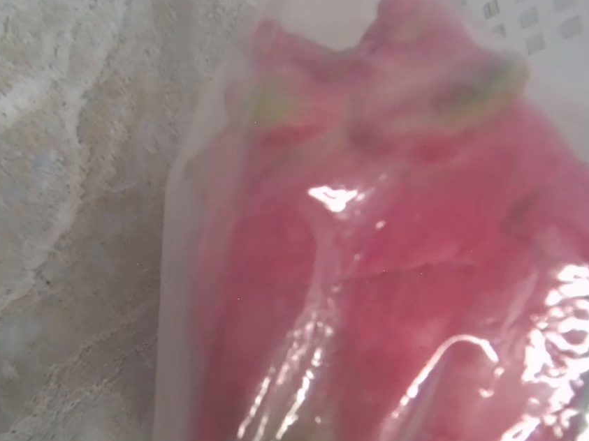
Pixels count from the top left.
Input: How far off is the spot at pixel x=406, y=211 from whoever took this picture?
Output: Around 9.2 centimeters.
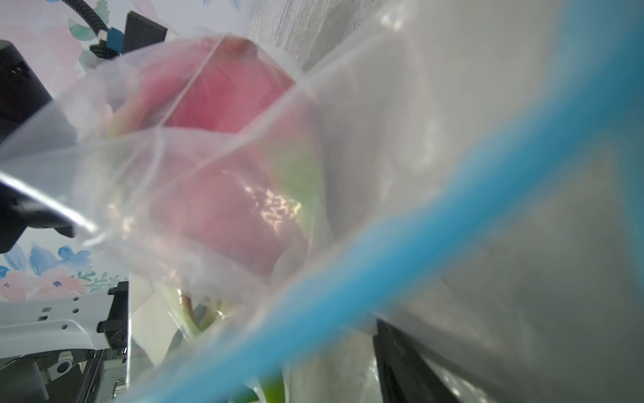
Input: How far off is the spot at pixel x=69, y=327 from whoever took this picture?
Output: Around 29.2 centimeters.
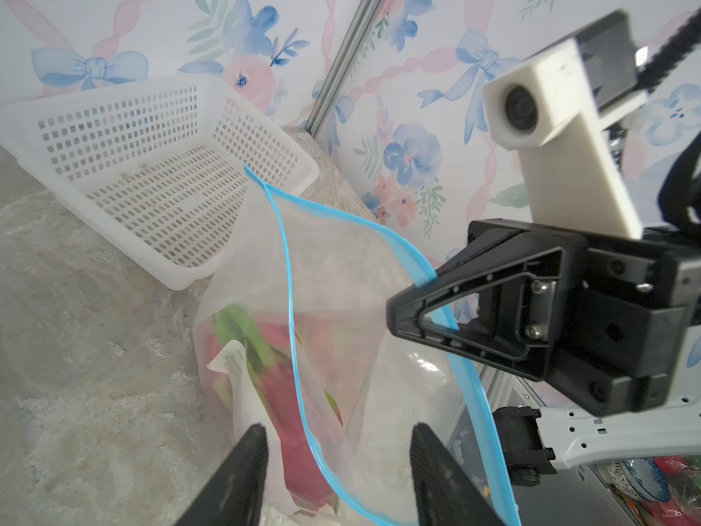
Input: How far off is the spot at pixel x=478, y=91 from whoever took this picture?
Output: Around 59.8 centimeters.
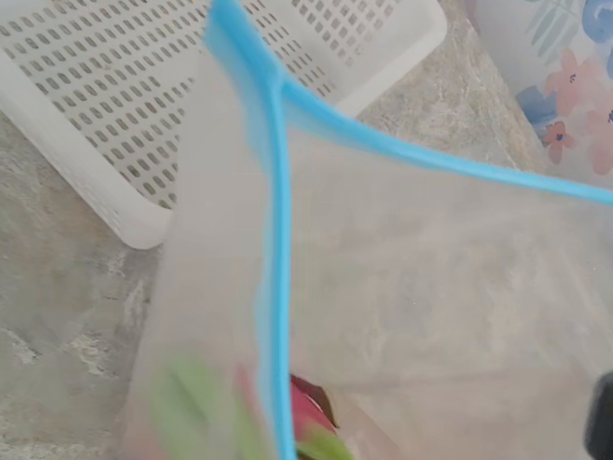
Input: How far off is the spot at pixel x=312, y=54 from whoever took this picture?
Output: Around 55.2 centimeters.
